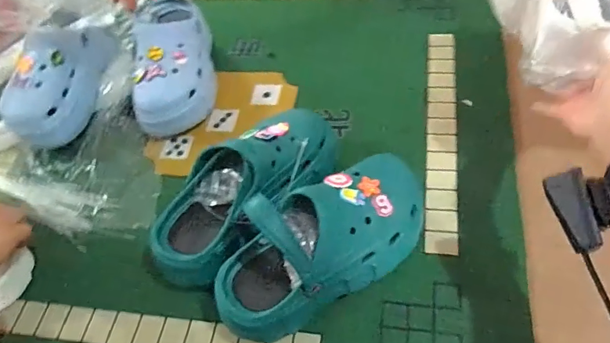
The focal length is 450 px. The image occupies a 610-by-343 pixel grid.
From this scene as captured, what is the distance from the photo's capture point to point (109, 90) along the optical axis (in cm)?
75.3

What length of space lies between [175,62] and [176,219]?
25.1 centimetres

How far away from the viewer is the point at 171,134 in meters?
0.686

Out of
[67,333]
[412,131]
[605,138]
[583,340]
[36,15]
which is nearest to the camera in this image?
[605,138]

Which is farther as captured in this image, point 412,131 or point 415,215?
point 412,131

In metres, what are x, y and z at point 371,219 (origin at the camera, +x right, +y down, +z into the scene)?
(0.070, 0.051, 0.471)

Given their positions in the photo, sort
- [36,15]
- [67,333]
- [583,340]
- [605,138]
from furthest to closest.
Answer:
[36,15]
[67,333]
[583,340]
[605,138]

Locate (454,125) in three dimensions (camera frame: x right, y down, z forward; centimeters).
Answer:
(20.8, -6.3, 62.3)

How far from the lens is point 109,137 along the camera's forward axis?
70.1 cm

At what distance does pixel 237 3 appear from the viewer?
861 millimetres

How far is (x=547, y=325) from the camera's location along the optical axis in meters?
0.473

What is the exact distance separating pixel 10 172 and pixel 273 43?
1.500 feet

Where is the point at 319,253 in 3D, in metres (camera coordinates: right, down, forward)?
(0.015, 0.082, 0.447)

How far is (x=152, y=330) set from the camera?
522 millimetres

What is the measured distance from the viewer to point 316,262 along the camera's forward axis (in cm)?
44.7

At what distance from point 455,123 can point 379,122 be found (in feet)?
0.348

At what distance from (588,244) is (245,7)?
703mm

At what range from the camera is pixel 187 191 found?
52.9 cm

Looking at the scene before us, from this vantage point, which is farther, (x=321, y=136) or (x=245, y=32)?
(x=245, y=32)

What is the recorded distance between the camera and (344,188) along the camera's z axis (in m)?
0.480

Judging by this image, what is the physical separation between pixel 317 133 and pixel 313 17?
362 mm

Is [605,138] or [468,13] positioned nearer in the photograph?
[605,138]

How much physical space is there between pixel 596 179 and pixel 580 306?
0.178m
